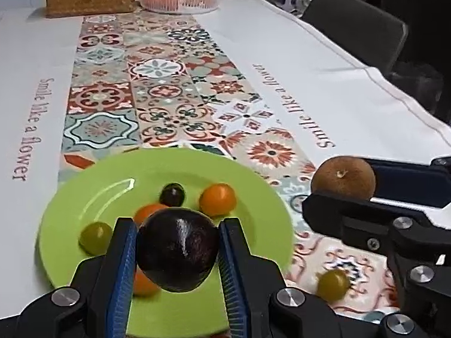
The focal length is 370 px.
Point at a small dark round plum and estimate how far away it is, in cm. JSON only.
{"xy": [176, 247], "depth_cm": 10.8}
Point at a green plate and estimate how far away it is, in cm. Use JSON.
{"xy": [109, 191], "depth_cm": 35.7}
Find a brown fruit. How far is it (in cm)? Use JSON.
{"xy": [342, 175], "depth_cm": 14.1}
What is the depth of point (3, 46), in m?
0.773
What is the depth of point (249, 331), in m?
0.072
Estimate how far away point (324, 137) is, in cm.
46.7
